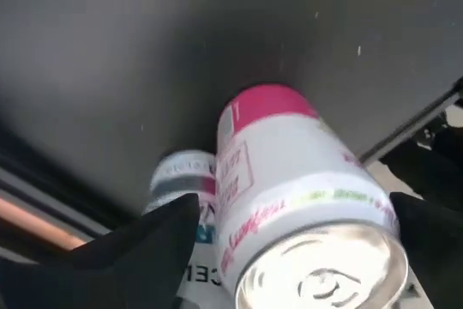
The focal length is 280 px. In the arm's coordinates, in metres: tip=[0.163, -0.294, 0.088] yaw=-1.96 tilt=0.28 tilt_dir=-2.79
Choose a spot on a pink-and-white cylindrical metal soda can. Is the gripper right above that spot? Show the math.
Pink-and-white cylindrical metal soda can: pixel (300, 206)
Going straight down, the gripper lands at: (292, 206)
Gap right in the picture ≈ -0.005 m (measured in the arm's xy plane; from this camera angle, the point appears right of the landing spot)
Gap up in the picture ≈ 0.021 m
Picture right, in the arm's axes = (cos(yaw), sin(yaw)) = (cos(-1.96), sin(-1.96)) = (-0.379, -0.925)
Picture up, in the arm's axes = (-sin(yaw), cos(yaw)) = (0.925, -0.379)
Move = gap right · picture right + gap up · picture up = -0.005 · (-0.379, -0.925) + 0.021 · (0.925, -0.379) = (0.021, -0.003) m
Goal = tip + move = (0.163, -0.294) + (0.021, -0.003) = (0.184, -0.297) m
Distance to move = √(0.021² + (-0.003)²) = 0.021 m
Lined up (within 0.02 m)? 0.021 ≥ 0.02, so no
